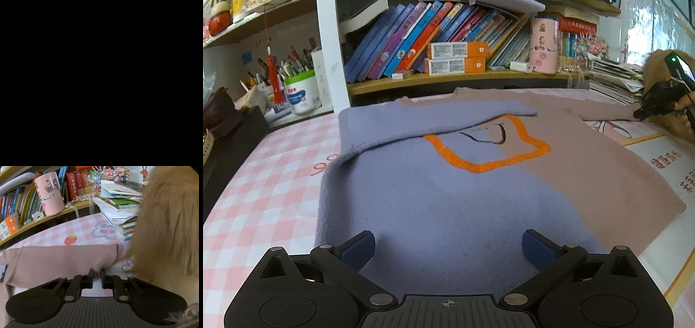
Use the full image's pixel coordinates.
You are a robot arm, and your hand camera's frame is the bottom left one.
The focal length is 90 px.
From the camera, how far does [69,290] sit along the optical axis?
0.066 meters

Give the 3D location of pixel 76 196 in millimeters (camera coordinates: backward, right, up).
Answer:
(-356, -87, 229)

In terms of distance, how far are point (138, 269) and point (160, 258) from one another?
49 mm

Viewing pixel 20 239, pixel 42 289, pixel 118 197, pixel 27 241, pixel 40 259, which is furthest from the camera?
pixel 20 239

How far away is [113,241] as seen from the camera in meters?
0.228

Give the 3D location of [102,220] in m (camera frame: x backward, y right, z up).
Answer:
(-0.299, 0.023, 0.094)

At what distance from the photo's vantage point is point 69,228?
11.74 inches

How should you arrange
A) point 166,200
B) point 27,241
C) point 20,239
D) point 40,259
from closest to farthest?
point 166,200
point 40,259
point 27,241
point 20,239

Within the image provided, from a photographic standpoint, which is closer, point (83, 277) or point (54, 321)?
point (54, 321)

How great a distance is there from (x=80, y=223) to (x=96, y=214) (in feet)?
0.249

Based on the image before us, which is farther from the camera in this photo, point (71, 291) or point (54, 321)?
point (71, 291)

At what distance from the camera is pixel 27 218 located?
335 millimetres

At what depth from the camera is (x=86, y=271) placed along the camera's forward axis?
0.172 meters

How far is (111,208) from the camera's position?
190 mm

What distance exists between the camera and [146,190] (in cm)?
12.0

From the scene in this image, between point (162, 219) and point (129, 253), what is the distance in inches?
4.14

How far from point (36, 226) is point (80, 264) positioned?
30.9 cm

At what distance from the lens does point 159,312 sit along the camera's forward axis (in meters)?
0.035

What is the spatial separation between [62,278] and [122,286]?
58mm

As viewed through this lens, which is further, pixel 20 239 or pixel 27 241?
pixel 20 239

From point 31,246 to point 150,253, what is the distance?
1.105ft

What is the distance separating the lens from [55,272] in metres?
0.172

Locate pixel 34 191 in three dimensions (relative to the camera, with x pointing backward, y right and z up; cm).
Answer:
(-27.1, -26.1, 24.3)
